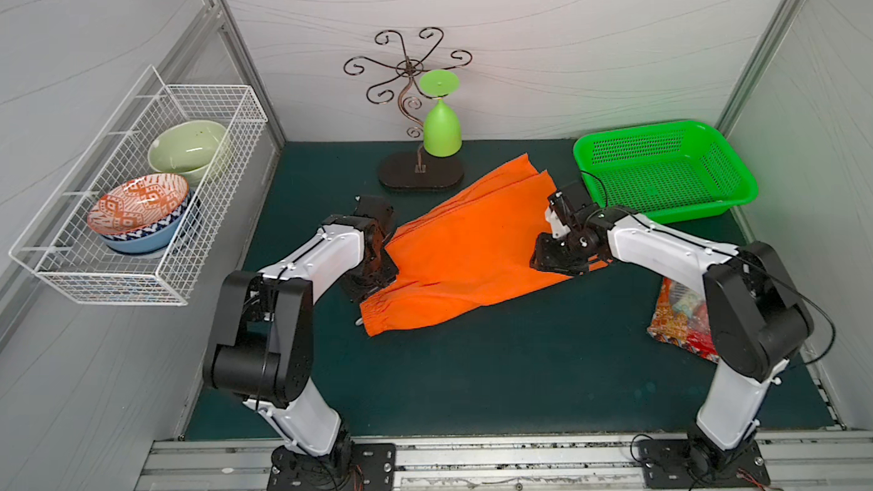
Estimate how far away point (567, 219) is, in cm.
77.7
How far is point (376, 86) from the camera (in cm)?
88.7
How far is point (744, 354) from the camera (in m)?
0.498
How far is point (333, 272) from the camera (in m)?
0.587
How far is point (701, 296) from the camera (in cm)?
51.8
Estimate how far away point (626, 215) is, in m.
0.689
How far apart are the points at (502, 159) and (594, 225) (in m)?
0.501
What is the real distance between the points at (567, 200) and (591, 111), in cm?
51.6
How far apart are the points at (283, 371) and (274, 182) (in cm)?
78.8
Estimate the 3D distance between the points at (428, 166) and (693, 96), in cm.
69.5
